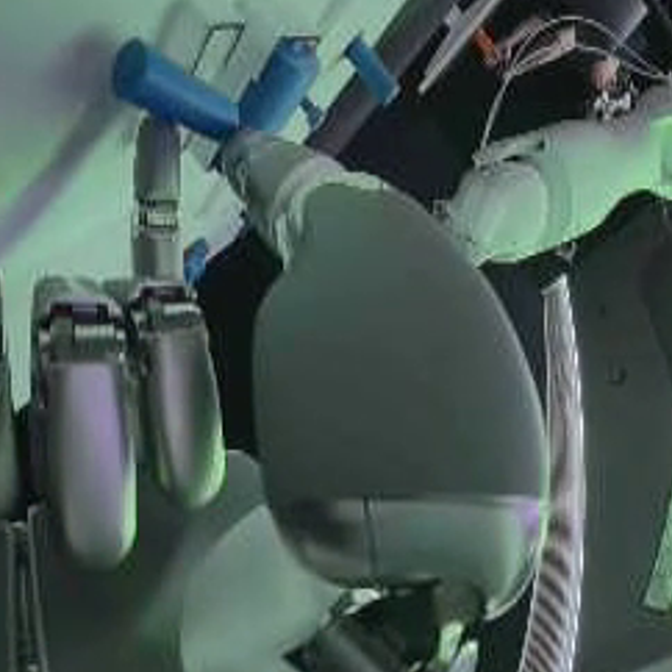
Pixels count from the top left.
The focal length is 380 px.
How far is the surface at column 79, row 112 from where the picture was taken?
A: 131 mm
B: 193 mm
C: 283 mm
D: 90 mm
-> D
how far apart the surface at column 479, row 237 and the surface at column 4, row 170
A: 715 mm
B: 1287 mm
C: 397 mm
-> C
From the surface at column 73, row 56, how far is the surface at column 79, row 112?
A: 40 mm
B: 21 mm
-> B
whether the surface at column 170, row 40 is farther from the viewer than the surface at column 73, row 56
A: No
B: Yes
-> B
As seen in the photo, which lies farther from the camera: the surface at column 517, row 176 or the surface at column 76, row 18?
A: the surface at column 517, row 176
B: the surface at column 76, row 18
-> A
